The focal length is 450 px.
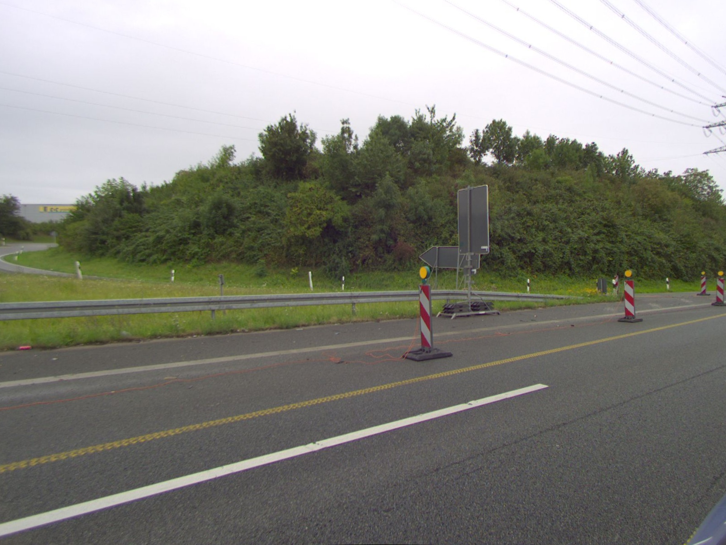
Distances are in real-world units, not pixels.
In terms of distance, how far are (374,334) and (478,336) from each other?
7.36 ft

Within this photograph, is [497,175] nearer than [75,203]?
Yes

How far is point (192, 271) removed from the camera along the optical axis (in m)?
34.8

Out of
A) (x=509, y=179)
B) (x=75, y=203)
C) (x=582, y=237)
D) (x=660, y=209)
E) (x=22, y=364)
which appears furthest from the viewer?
(x=75, y=203)

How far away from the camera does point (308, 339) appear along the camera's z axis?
926 centimetres

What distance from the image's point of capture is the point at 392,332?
32.7 ft

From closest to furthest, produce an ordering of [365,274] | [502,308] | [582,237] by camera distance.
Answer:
1. [502,308]
2. [365,274]
3. [582,237]

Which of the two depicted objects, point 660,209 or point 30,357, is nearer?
point 30,357

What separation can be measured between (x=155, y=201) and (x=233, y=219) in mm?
13070

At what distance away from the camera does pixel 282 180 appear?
45.9 meters

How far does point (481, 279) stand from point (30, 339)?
92.2ft

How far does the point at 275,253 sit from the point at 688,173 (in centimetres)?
6900

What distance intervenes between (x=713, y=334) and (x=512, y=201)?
99.1ft

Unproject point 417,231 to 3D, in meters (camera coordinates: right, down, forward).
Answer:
(4.26, -3.06, 34.87)

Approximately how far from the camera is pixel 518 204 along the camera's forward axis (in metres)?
38.0

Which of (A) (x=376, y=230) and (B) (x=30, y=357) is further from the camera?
(A) (x=376, y=230)

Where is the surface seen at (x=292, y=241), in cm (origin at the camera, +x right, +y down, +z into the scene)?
(-516, -219, 3359)

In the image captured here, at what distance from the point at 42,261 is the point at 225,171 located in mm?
19162

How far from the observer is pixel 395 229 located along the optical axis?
34.3m

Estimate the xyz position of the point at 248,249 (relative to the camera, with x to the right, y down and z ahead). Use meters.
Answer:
(-8.86, -1.70, 35.36)

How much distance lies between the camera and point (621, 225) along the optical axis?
38953 mm

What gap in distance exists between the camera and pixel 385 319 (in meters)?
12.6

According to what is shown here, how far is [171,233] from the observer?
36.7 m
